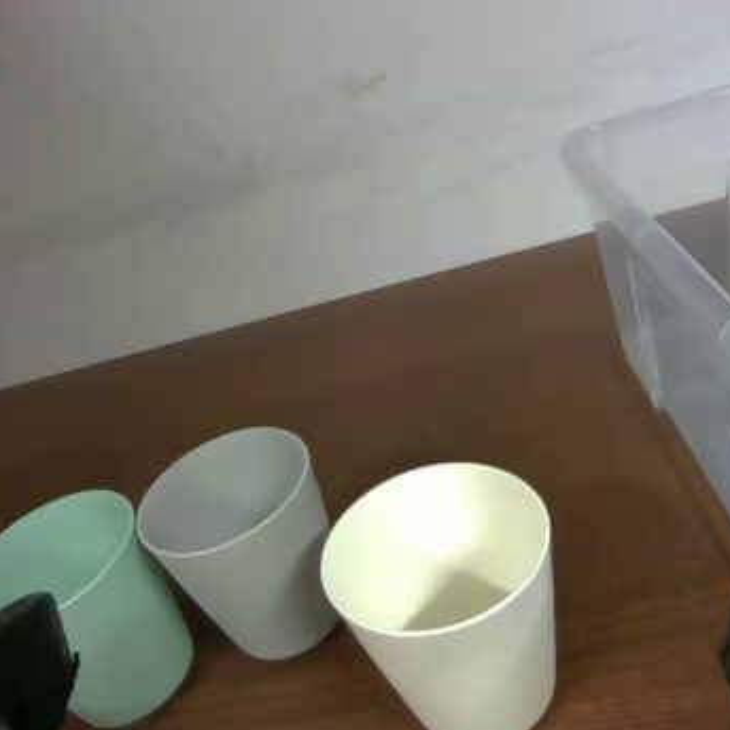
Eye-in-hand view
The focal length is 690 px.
Suppose someone rolled the mint green cup near [66, 552] directly at the white cup near [230, 508]. Would it head toward the right or left of the photo?
=> Right
In a swap of the mint green cup near [66, 552] and the white cup near [230, 508], is the mint green cup near [66, 552]'s trip across the image toward the right or left?
=> Right
